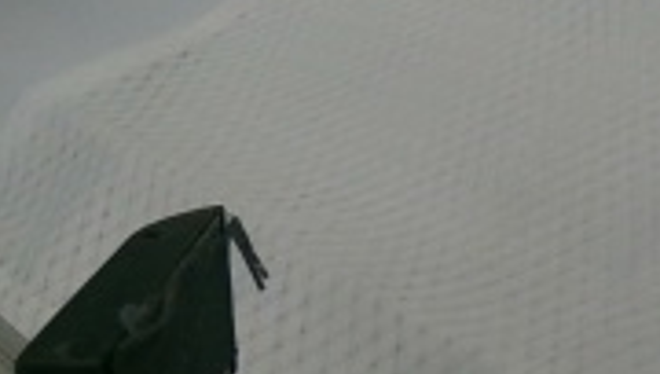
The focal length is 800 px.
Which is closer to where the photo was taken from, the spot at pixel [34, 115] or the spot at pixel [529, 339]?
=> The spot at pixel [529, 339]
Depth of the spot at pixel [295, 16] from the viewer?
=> 31.6 centimeters
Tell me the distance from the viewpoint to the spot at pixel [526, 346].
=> 19.8 centimeters
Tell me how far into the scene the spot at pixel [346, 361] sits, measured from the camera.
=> 20.7 centimeters
